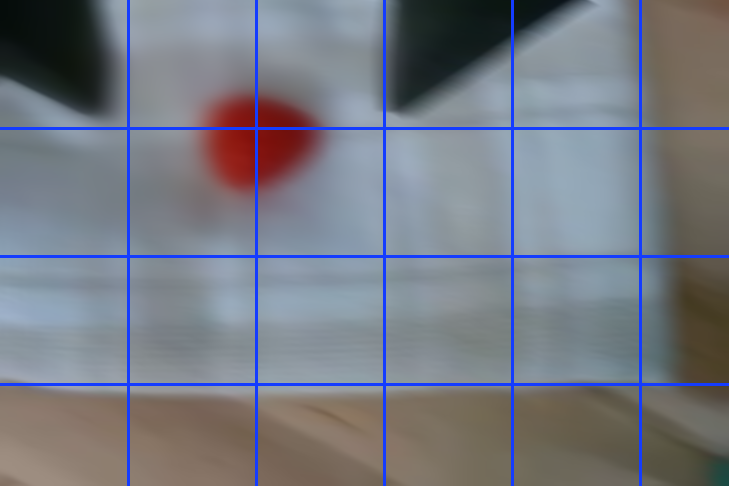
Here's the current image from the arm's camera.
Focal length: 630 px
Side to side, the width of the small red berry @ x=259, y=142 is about 2.9 centimetres.
